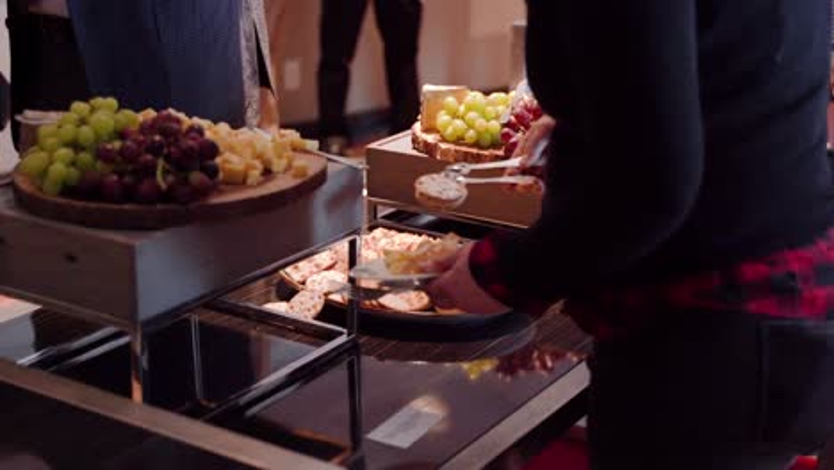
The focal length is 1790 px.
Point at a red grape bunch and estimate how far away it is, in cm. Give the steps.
Location: (154, 164)
Edge pixels: (79, 184), (218, 150)
Size in pixels = sqrt((218 - 79)**2 + (184 - 150)**2) = 143 px
Real size ~ 18.0 cm
Distance from the camera = focal length * real size / size in pixels = 1790 * 18.0 / 143 = 225.3 cm
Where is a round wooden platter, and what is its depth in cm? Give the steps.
Location: (177, 214)
Edge pixels: (27, 210), (323, 182)
Size in pixels = sqrt((323 - 27)**2 + (210 - 182)**2) = 297 px
Real size ~ 37.6 cm
Distance from the camera = focal length * real size / size in pixels = 1790 * 37.6 / 297 = 226.6 cm
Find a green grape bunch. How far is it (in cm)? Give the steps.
Location: (75, 143)
Edge pixels: (32, 180), (118, 105)
Size in pixels = sqrt((118 - 32)**2 + (180 - 105)**2) = 114 px
Real size ~ 14.5 cm
Distance from the camera = focal length * real size / size in pixels = 1790 * 14.5 / 114 = 227.7 cm
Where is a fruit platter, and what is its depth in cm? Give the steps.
Location: (159, 168)
Edge pixels: (16, 168), (323, 168)
Size in pixels = 323 - 16 = 307 px
Real size ~ 38.9 cm
Distance from the camera = focal length * real size / size in pixels = 1790 * 38.9 / 307 = 226.8 cm
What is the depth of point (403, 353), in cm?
263.4
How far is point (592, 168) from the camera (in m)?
1.907
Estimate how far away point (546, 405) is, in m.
2.412
